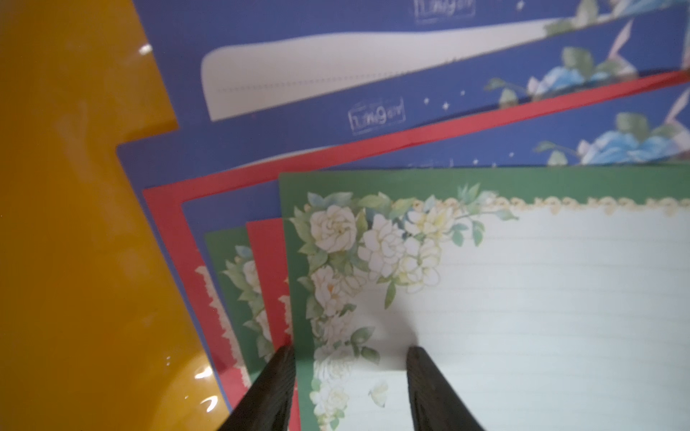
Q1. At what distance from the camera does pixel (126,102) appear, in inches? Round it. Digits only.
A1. 3

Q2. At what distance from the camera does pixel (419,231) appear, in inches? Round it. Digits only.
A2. 3

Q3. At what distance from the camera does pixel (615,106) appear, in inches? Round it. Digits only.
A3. 3

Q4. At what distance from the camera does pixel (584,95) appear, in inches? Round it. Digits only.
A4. 3

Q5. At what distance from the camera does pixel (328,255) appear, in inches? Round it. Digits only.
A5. 3

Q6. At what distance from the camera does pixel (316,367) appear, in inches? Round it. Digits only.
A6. 4

